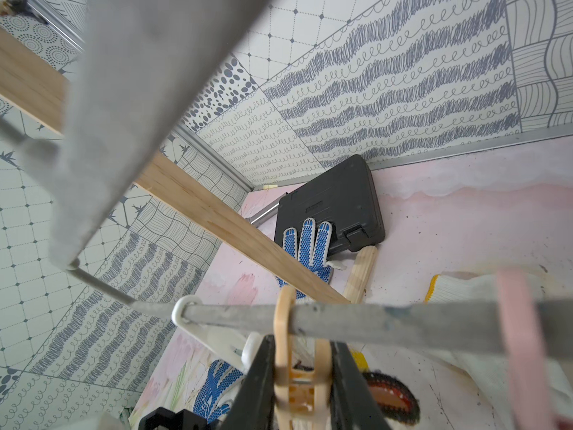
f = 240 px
The blue-dotted glove at column 313, row 257 is to the right of the end effector, true?
[A] Yes
[B] No
Answer:
[A] Yes
Still short of the blue-dotted glove at column 313, row 257 after the jaws advance 20 cm straight ahead?
[A] No
[B] Yes
Answer:
[B] Yes
